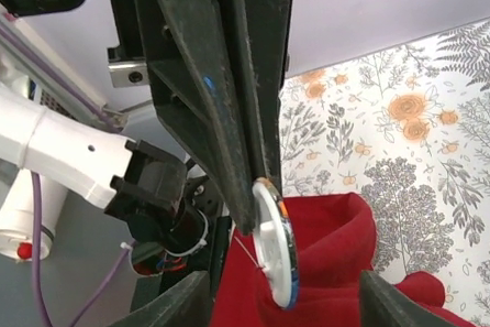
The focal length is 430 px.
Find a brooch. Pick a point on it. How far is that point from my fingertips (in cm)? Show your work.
Where the fingertips would meet: pixel (283, 280), depth ≈ 14.9 cm
Brooch: pixel (275, 246), depth ≈ 13.1 cm
Ahead = object depth - fingertip depth = 13.1 - 14.9 = -1.8 cm
Right of the fingertips ≈ -0.2 cm
Down from the fingertips ≈ -1.3 cm
Straight-line distance = √(ahead² + right² + down²) = √((-1.8)² + (-0.2)² + (-1.3)²) = 2.2 cm
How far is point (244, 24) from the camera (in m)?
0.14
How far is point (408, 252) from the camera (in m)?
0.43
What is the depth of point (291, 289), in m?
0.13
